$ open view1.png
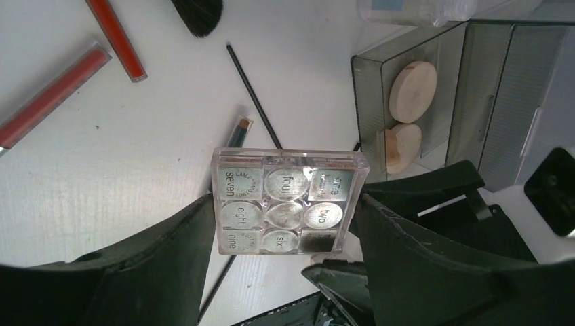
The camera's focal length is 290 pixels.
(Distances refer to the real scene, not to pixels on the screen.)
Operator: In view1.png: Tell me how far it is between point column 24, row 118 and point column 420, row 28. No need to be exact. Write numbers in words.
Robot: forty-four centimetres
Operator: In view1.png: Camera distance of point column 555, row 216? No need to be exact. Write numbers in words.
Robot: seventeen centimetres
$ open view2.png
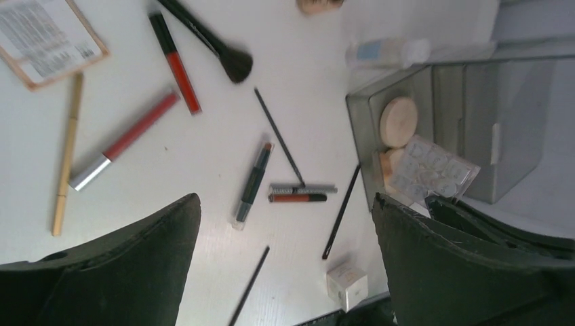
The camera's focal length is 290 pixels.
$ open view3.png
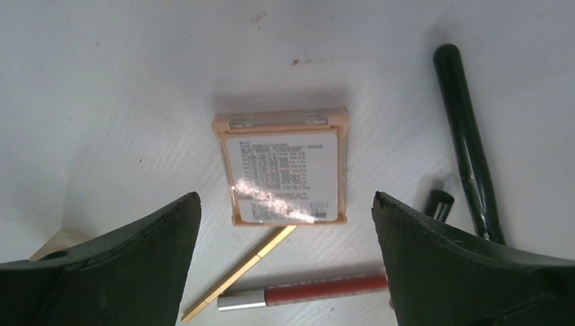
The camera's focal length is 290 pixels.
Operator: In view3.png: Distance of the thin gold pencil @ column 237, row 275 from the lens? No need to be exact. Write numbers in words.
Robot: twenty-two centimetres
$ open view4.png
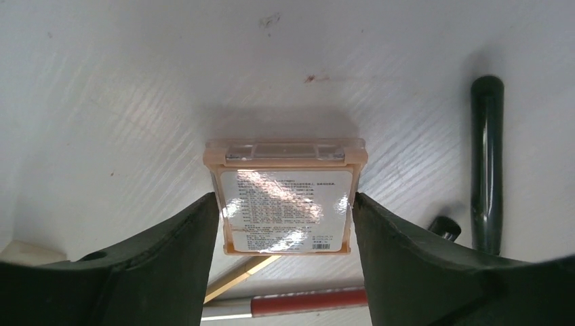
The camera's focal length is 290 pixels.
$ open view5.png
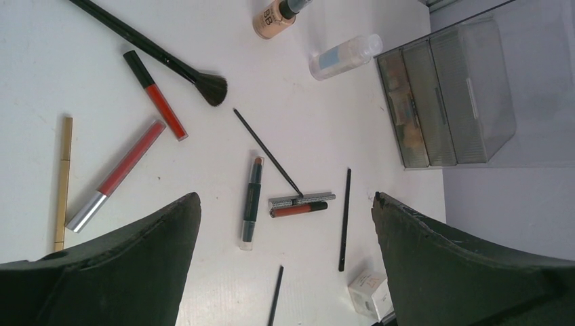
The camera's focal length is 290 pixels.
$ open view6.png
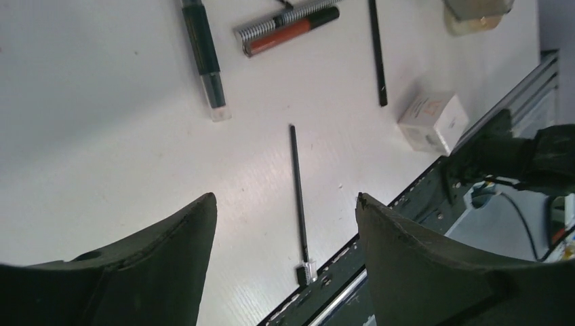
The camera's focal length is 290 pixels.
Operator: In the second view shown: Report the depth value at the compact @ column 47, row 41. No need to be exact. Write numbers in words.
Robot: twenty-three centimetres
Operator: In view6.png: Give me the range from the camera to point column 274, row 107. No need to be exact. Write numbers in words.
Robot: twenty-seven centimetres
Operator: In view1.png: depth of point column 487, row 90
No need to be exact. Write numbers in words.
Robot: thirty-seven centimetres
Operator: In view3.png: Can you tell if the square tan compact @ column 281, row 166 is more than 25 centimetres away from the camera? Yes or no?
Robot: no
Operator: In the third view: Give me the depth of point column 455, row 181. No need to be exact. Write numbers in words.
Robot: seventeen centimetres
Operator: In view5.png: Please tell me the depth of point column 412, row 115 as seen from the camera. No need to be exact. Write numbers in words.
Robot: fifty-eight centimetres
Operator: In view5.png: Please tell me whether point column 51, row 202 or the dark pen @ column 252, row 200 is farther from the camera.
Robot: the dark pen @ column 252, row 200
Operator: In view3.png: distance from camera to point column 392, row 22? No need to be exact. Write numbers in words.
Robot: thirteen centimetres
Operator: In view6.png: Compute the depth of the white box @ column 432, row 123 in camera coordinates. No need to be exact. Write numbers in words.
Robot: thirty-three centimetres
